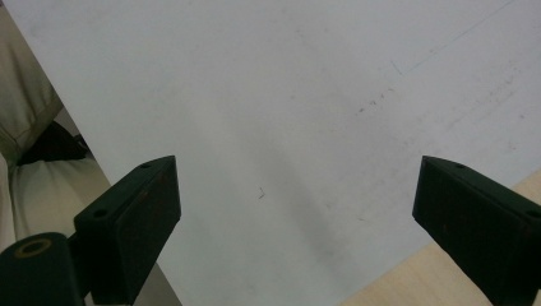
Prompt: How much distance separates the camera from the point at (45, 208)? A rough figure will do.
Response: 34 cm

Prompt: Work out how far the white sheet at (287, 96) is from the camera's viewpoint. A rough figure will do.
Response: 23 cm

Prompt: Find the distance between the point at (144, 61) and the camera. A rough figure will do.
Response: 23 cm

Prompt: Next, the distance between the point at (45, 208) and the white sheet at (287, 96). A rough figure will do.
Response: 34 cm

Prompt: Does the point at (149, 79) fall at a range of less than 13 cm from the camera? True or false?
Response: False

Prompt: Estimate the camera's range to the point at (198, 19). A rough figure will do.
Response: 24 cm

